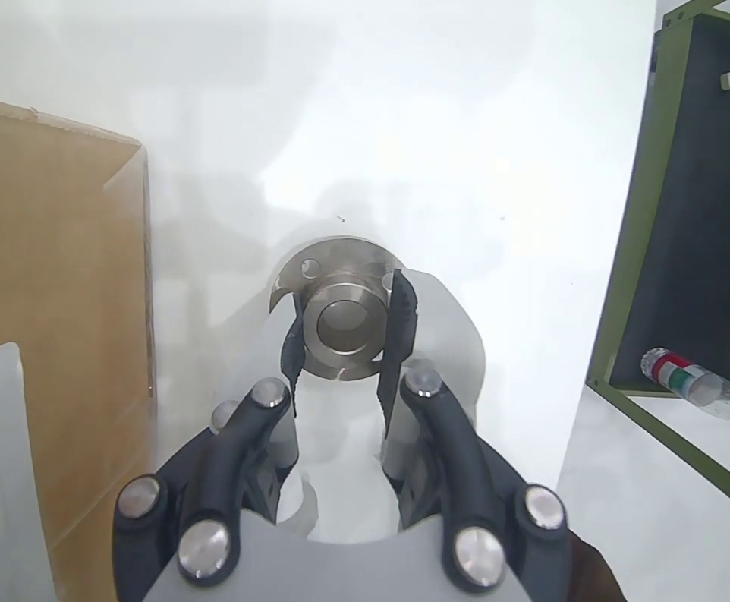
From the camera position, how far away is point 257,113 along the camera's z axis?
0.13m

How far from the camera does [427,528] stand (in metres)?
0.06

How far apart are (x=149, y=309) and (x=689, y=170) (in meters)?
0.83

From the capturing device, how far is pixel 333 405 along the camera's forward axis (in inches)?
6.42

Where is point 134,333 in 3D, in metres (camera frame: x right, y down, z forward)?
(-0.089, 0.012, 0.134)

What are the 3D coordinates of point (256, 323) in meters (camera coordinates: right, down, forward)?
(-0.047, 0.009, 0.152)

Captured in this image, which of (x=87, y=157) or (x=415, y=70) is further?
(x=415, y=70)

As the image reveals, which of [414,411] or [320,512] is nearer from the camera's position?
[414,411]

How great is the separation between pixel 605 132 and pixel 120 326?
19.1cm

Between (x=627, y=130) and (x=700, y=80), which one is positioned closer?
(x=627, y=130)

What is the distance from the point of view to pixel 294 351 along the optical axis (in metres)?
0.11

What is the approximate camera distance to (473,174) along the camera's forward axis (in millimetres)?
137

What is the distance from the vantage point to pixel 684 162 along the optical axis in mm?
604

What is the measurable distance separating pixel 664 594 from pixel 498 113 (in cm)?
152.9

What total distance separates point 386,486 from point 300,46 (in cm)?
19.0

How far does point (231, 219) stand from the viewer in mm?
140

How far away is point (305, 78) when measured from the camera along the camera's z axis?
0.418ft
